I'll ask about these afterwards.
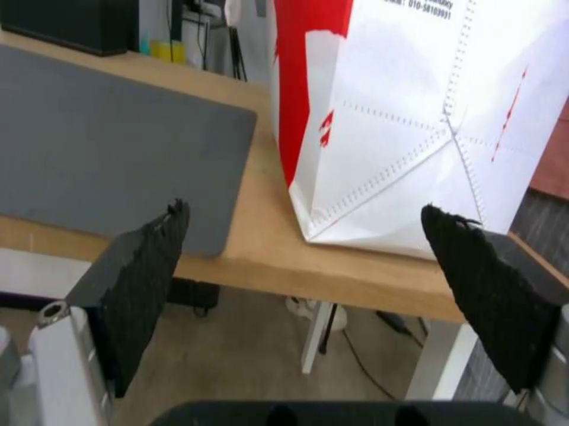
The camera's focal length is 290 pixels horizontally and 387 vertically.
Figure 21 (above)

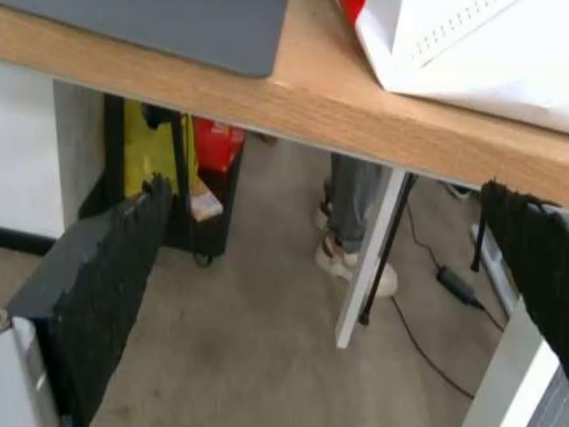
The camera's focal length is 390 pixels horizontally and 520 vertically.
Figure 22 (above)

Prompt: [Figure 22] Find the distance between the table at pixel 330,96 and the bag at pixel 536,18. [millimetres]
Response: 125 millimetres

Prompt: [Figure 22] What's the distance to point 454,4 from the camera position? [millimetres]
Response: 211 millimetres

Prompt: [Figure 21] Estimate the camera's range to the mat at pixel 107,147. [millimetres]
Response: 313 millimetres

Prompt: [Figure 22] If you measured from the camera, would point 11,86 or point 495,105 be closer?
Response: point 495,105

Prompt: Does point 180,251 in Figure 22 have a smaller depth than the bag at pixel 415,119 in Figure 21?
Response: no

